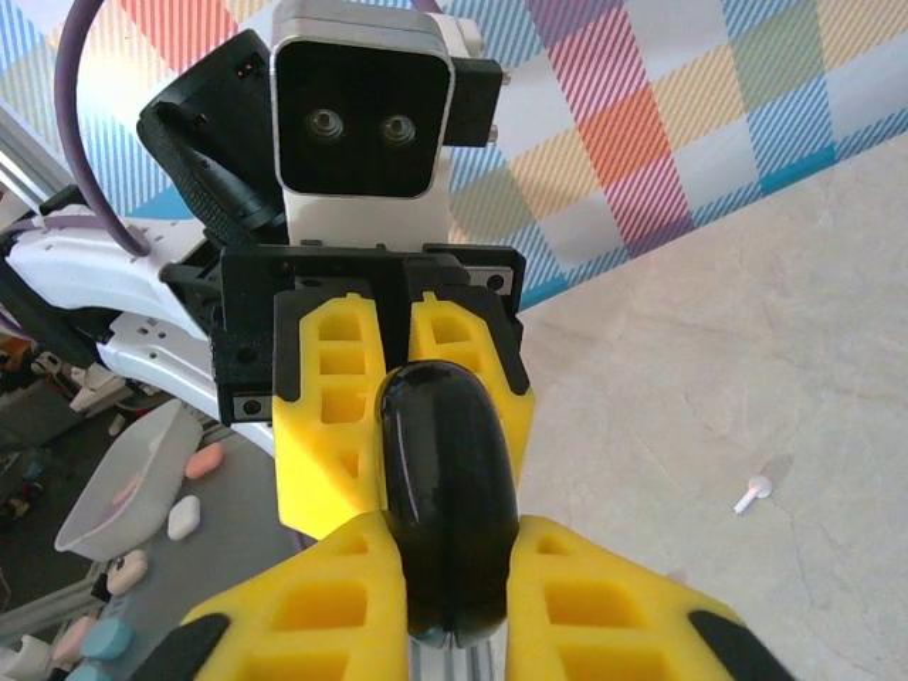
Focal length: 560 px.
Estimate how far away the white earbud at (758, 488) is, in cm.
38.8
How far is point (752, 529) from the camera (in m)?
0.385
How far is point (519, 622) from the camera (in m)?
0.062
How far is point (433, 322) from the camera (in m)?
0.144
